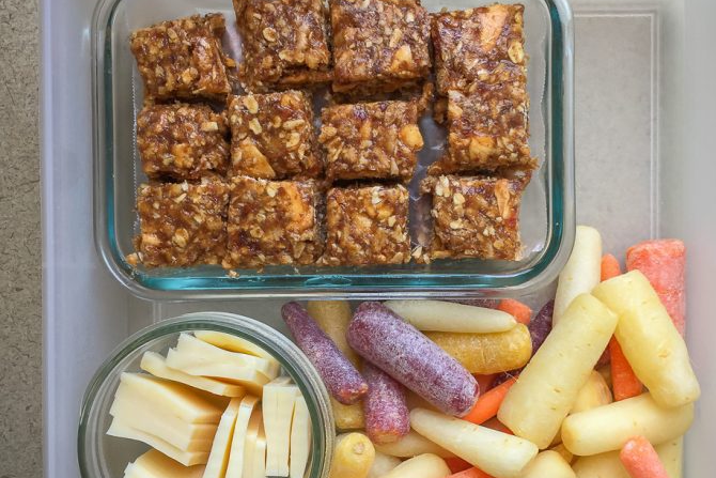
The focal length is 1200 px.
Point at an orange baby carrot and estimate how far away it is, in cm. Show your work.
Location: (617, 353)
Edges: (606, 255), (626, 399)
Size in pixels = sqrt((626 - 606)**2 + (399 - 255)**2) = 145 px
Actual size ~ 5.8 cm
Depth = focal length * actual size / size in pixels = 1200 * 5.8 / 145 = 48.0 cm
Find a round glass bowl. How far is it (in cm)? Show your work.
Location: (122, 450)
Edges: (80, 428), (327, 472)
Size in pixels = sqrt((327 - 80)**2 + (472 - 428)**2) = 251 px
Actual size ~ 9.3 cm
Depth = focal length * actual size / size in pixels = 1200 * 9.3 / 251 = 44.5 cm
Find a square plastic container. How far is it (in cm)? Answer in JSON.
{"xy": [626, 186], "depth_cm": 49.8}
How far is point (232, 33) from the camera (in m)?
0.472
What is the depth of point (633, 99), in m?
0.498
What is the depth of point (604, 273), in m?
0.486
